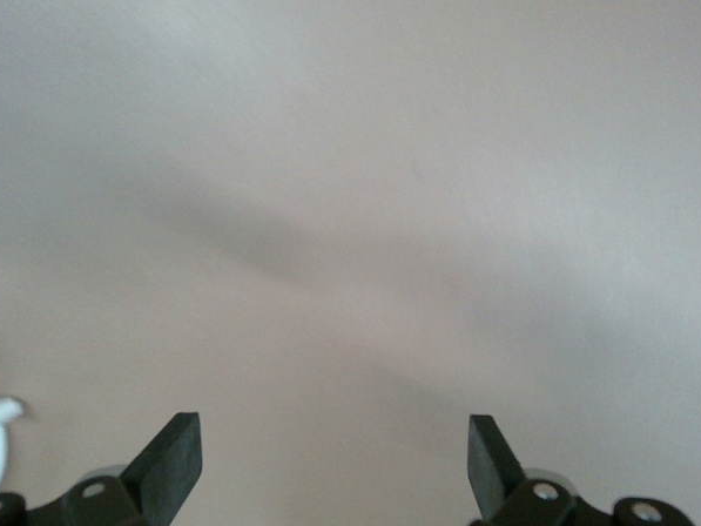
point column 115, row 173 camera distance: 0.272 metres
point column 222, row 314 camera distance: 0.290 metres
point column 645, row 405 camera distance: 0.295 metres
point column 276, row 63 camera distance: 0.255 metres
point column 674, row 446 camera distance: 0.301 metres
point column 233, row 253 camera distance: 0.281 metres
